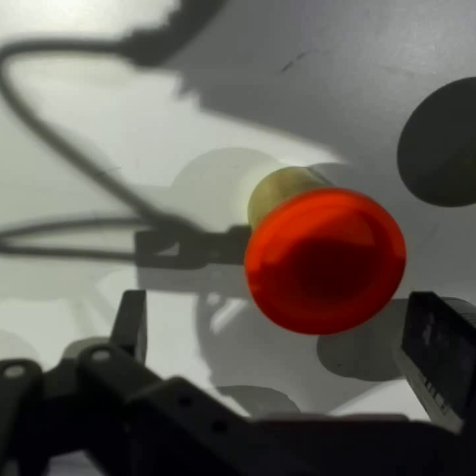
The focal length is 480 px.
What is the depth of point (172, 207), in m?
0.206
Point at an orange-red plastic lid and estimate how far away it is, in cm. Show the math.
Location: (324, 263)
Edge pixels: (253, 297), (397, 225)
Apparent size = √((397 − 253)² + (297 − 225)²) = 161 px
Actual size ≈ 4.8 cm
Depth = focal length × actual size ÷ apparent size = 480 × 4.8 ÷ 161 = 14.3 cm
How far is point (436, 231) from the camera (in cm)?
21.1
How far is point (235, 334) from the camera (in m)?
0.234
